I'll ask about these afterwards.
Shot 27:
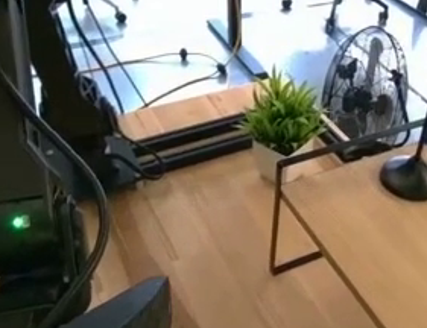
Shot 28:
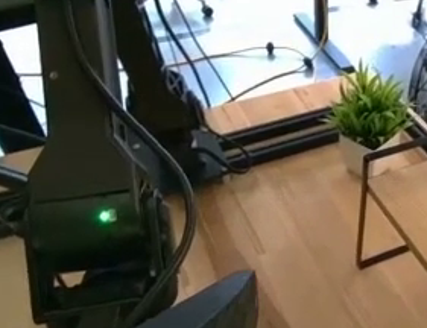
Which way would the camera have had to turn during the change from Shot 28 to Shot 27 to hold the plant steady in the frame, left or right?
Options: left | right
left
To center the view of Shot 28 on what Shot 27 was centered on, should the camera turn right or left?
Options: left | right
right
